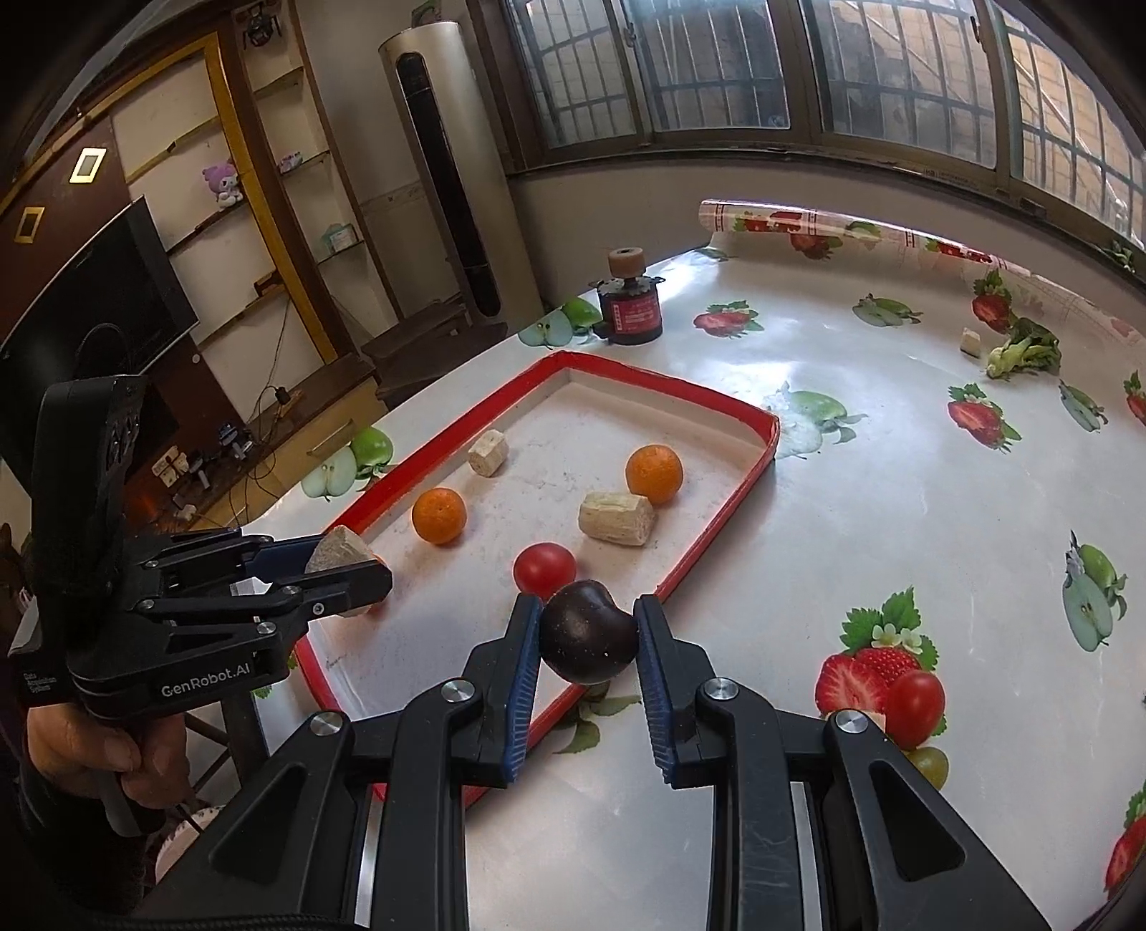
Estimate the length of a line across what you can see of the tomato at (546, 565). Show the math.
Physical size ~ 3.2 cm
Opposite edges: (518, 586), (569, 550)
Apparent size = sqrt((569 - 518)**2 + (586 - 550)**2) = 62 px
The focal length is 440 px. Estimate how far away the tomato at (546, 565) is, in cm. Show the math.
Distance from the camera = focal length * physical size / apparent size = 440 * 3.2 / 62 = 22.7 cm
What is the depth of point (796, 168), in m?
0.919
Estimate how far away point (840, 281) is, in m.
0.444
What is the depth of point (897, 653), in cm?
16.6
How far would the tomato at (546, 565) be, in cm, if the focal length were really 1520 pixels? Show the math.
Distance from the camera = focal length * physical size / apparent size = 1520 * 3.2 / 62 = 78.5 cm
